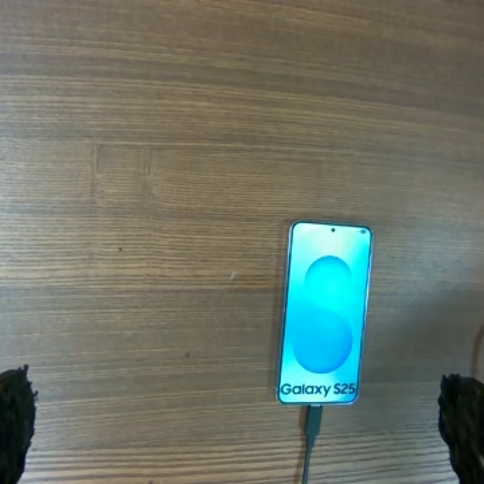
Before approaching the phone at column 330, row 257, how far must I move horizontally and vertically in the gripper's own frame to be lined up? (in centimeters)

6.7 centimetres to the right / 9.0 centimetres down.

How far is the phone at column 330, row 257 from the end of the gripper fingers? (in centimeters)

About 26.2 centimetres.

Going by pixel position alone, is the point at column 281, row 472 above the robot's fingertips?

No.

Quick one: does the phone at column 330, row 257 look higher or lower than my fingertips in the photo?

Higher.

